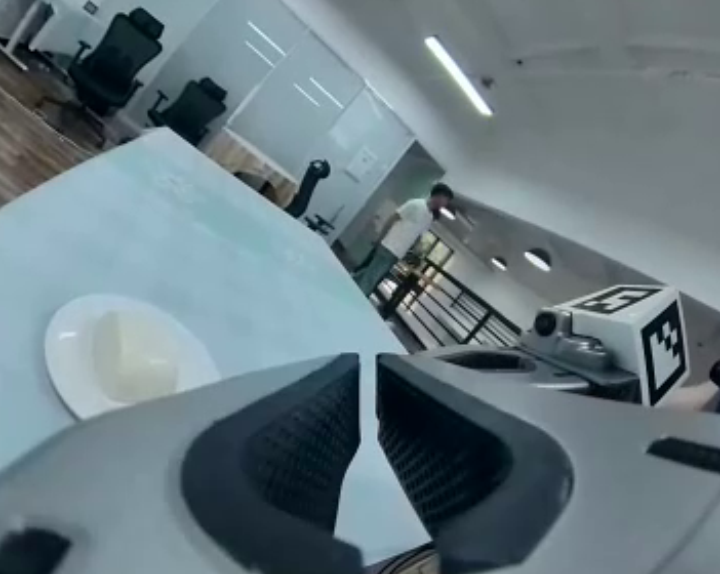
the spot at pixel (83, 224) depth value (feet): 1
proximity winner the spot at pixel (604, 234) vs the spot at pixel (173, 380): spot at pixel (173, 380)
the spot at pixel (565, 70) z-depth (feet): 8
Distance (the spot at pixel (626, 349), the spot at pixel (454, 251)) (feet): 18
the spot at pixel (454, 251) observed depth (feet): 18
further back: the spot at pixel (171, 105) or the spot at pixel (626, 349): spot at pixel (171, 105)
